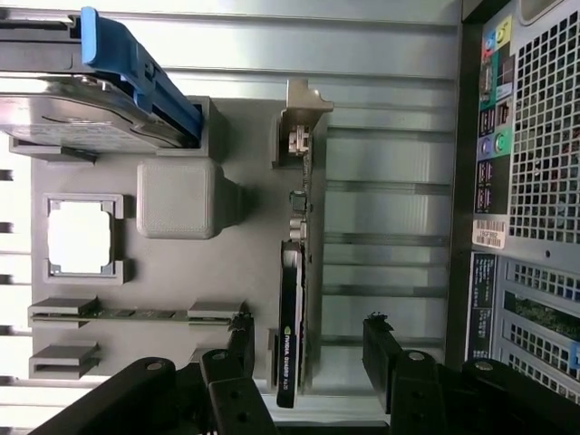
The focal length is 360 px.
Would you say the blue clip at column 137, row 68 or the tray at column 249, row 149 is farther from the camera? the tray
